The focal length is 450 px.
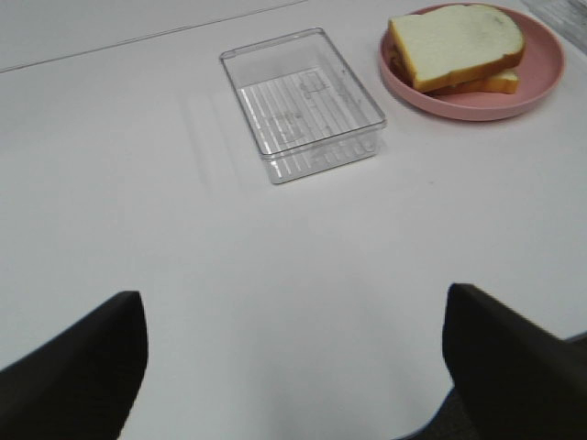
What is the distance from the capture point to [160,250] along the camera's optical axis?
1.409 ft

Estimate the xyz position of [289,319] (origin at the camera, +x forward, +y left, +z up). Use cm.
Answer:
(37.7, 0.2, -9.9)

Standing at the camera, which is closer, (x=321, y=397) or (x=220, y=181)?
(x=321, y=397)

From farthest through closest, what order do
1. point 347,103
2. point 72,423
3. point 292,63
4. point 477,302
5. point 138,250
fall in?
point 292,63
point 347,103
point 138,250
point 477,302
point 72,423

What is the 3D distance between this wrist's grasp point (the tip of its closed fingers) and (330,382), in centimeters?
24.8

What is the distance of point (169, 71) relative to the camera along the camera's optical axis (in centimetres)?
61.0

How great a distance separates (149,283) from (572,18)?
0.588 m

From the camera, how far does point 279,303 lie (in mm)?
386

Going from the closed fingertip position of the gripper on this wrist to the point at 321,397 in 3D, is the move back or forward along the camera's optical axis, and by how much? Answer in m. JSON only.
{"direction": "forward", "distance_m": 0.216}

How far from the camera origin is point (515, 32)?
0.510 metres

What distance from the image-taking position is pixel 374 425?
1.059 ft

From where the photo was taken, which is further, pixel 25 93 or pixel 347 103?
pixel 25 93

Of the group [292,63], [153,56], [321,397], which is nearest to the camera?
[321,397]

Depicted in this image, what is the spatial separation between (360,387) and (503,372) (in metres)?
0.268

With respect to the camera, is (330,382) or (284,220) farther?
(284,220)

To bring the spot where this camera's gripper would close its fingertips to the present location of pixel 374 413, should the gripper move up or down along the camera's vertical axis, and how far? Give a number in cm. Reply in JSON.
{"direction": "down", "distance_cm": 12.2}

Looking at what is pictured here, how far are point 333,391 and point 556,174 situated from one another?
30.8cm

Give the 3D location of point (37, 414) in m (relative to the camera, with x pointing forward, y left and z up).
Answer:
(0.071, 0.040, -0.034)

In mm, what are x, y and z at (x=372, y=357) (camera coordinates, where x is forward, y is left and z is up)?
(352, -63, -122)

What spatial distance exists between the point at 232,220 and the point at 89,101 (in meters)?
0.281

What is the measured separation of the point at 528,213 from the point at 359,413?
244 mm

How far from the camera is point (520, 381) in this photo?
8.6 centimetres

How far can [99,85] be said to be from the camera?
59.9cm

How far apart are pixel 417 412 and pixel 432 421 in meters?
0.013

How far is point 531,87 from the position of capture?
0.524m

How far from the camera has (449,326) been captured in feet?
0.382

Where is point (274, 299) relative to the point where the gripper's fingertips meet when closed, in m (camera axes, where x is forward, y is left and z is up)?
(0.268, 0.015, -0.054)
